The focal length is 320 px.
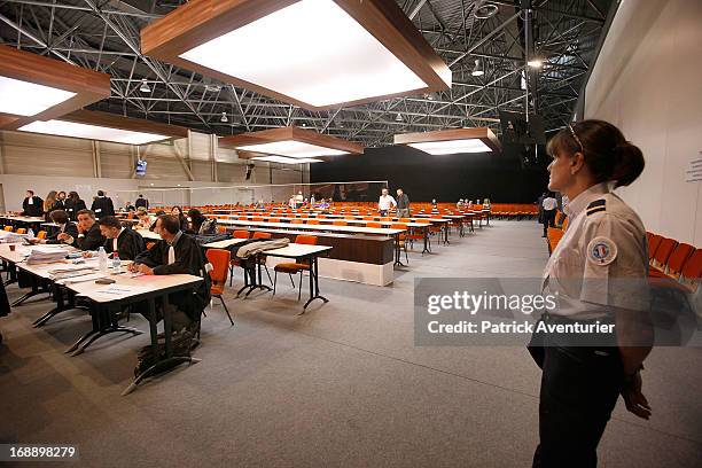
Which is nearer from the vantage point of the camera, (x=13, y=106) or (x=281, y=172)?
(x=13, y=106)

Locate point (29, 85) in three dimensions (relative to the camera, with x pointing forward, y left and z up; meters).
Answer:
(4.82, 4.78, 2.21)

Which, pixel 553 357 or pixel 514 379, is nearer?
pixel 553 357

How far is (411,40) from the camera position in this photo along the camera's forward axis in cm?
357

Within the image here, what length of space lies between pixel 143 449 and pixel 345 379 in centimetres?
142

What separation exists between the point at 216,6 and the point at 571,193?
3.17 meters

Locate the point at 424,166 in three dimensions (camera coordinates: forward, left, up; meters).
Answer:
(21.45, -4.89, 4.43)

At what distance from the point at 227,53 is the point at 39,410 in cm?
372

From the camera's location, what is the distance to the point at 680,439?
1979mm

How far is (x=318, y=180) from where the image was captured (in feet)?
85.9

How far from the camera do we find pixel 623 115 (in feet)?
20.1

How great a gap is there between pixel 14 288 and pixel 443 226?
9.74 meters

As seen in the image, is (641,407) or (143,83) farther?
(143,83)

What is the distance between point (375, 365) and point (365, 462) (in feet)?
3.56

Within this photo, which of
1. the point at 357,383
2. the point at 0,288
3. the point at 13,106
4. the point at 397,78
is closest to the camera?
the point at 357,383

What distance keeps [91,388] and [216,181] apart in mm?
19969

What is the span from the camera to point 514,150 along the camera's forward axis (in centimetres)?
1046

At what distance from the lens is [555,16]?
348 inches

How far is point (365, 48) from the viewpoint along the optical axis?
12.1 ft

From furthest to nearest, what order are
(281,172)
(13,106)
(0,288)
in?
(281,172)
(13,106)
(0,288)

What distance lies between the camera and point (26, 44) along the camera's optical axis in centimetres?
930

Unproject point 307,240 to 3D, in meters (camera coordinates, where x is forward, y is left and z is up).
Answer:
(5.34, 0.71, -0.10)

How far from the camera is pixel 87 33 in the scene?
30.4 ft
